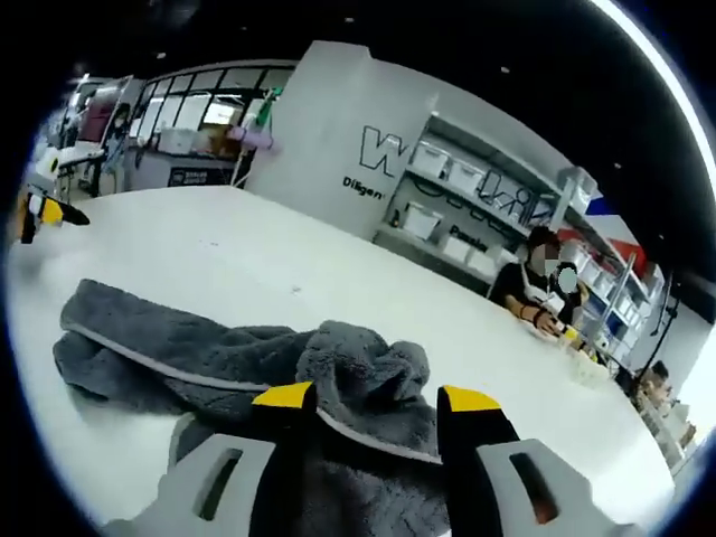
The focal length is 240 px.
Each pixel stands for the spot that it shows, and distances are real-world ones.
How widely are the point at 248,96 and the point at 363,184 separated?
273.5cm

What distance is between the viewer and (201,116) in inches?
107.62

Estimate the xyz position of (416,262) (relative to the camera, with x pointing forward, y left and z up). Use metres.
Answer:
(2.605, -0.498, 0.204)

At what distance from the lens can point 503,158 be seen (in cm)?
178.9

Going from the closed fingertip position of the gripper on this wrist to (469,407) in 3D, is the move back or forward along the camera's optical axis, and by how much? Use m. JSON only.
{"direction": "back", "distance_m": 0.046}

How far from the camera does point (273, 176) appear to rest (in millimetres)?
2427

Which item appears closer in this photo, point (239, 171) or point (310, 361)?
point (310, 361)

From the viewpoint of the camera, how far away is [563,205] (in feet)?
5.344

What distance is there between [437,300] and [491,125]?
8.558 feet

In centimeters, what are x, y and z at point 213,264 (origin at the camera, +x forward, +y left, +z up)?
(34.4, 27.3, 2.8)

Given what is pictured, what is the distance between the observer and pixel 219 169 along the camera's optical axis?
1.988 meters

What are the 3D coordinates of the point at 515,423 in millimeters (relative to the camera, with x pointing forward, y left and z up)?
(280, -231, -230)

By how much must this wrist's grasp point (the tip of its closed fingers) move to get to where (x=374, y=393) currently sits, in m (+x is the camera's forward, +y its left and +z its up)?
(0.022, 0.010, -0.021)

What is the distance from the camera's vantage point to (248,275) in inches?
14.48

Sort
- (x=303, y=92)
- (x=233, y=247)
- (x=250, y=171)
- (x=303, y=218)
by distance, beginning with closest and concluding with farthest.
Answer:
(x=233, y=247)
(x=303, y=218)
(x=303, y=92)
(x=250, y=171)

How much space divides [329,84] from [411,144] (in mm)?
1227

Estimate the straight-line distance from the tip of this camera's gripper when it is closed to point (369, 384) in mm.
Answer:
19

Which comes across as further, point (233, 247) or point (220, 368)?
point (233, 247)

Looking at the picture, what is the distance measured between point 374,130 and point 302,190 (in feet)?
3.497

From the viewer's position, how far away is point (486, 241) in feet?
8.221

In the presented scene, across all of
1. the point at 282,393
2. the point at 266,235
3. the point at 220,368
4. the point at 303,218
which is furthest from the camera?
the point at 303,218

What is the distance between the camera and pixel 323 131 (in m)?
2.255

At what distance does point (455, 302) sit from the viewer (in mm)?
722

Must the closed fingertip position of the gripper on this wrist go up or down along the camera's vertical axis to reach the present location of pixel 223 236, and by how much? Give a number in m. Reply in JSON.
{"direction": "up", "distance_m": 0.154}

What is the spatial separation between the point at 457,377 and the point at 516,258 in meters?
2.113

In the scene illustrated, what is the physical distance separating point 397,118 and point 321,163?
100.5 cm
